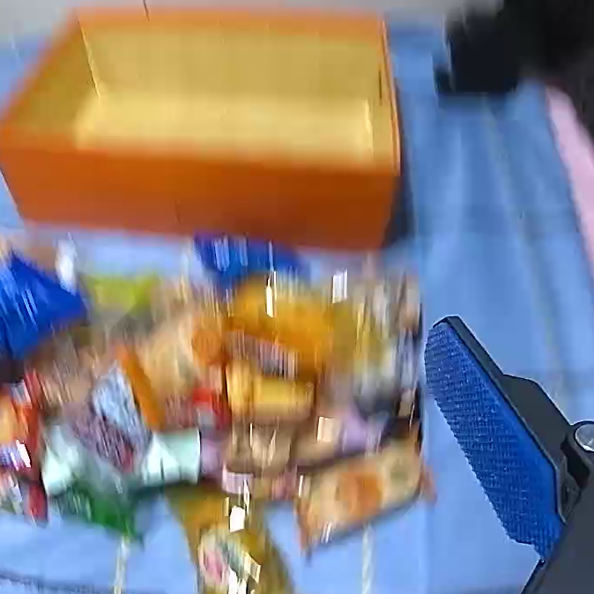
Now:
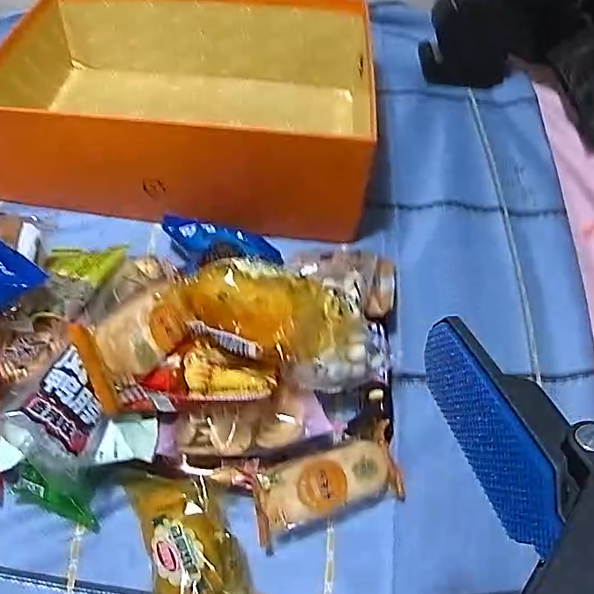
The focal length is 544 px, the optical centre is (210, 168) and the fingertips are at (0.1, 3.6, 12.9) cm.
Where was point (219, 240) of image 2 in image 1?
[251, 261]
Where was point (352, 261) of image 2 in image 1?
[379, 279]
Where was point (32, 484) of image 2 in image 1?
[79, 501]
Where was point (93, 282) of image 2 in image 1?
[131, 305]
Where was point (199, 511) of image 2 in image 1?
[243, 523]
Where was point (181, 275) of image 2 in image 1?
[216, 297]
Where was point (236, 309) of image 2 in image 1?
[273, 328]
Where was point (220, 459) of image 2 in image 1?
[262, 472]
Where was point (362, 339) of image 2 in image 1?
[392, 355]
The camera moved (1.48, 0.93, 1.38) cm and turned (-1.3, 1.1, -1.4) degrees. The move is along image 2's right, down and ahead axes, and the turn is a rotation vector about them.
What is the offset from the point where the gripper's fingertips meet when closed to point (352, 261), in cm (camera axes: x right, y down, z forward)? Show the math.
In image 1: (379, 279)
Lens distortion: too large to triangulate
Depth by eye ≈ 36.6 cm
Right of the camera ≈ 10.0 cm
Down from the camera ≈ 6.5 cm
From the fingertips = (right, down, depth) − fingertips = (10.0, 6.5, 36.6) − (0.1, 3.6, 12.9) = (9.9, 2.9, 23.7) cm
Between the fingers? no
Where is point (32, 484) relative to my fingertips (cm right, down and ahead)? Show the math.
In image 1: (79, 501)
Lens distortion: too large to triangulate
Depth by eye ≈ 28.5 cm
Right of the camera ≈ -11.1 cm
Down from the camera ≈ 19.7 cm
From the fingertips = (right, down, depth) − fingertips = (-11.1, 19.7, 28.5) − (0.1, 3.6, 12.9) = (-11.2, 16.1, 15.6) cm
Between the fingers? no
